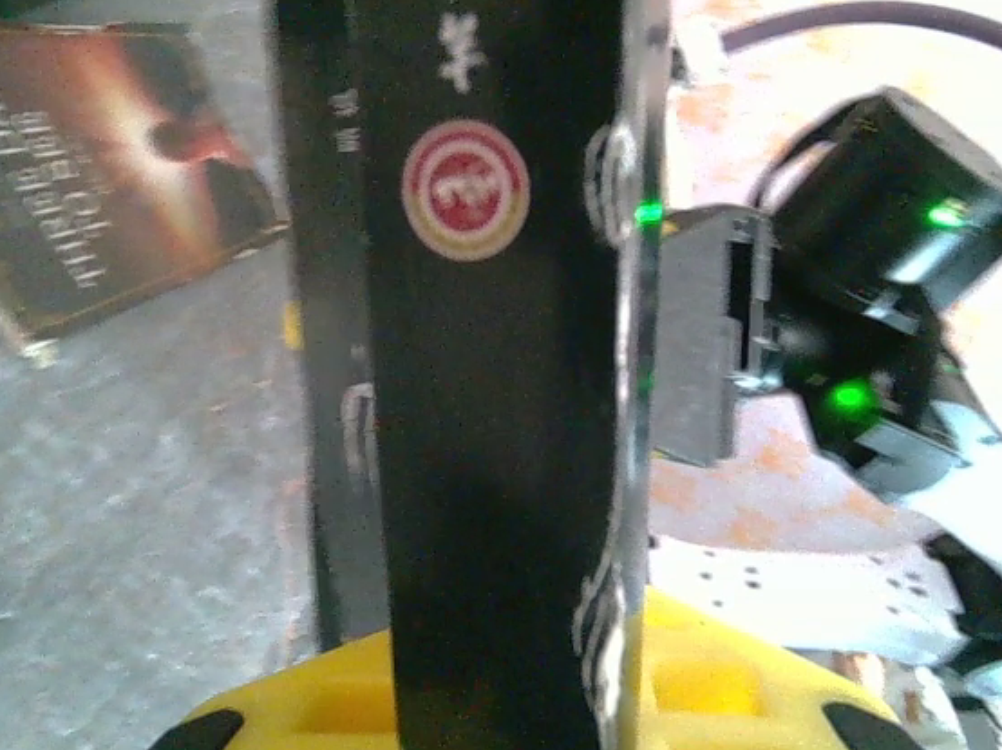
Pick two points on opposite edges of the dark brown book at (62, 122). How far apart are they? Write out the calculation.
Actual size ≈ 14.4 cm
Opposite edges: (16, 22), (143, 299)
Apparent size = √((143 - 16)² + (299 - 22)²) = 305 px
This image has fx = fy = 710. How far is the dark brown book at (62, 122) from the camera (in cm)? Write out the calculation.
Distance from the camera = focal length · actual size / apparent size = 710 · 14.4 / 305 = 33.5 cm
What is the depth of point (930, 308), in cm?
25.4
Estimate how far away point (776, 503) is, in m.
0.720
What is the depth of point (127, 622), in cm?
30.7
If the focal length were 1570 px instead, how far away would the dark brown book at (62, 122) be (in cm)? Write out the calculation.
Distance from the camera = focal length · actual size / apparent size = 1570 · 14.4 / 305 = 74.1 cm
